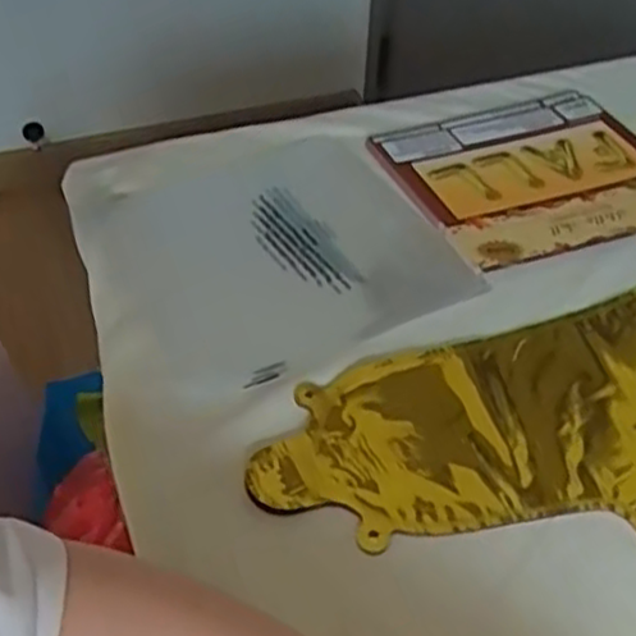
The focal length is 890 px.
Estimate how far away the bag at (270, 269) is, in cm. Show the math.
Endpoints: (120, 370), (463, 259)
Actual size ≈ 23.9 cm
Apparent size = √((463 − 120)² + (370 − 259)²) = 361 px
Distance = focal length × actual size ÷ apparent size = 890 × 23.9 ÷ 361 = 58.9 cm
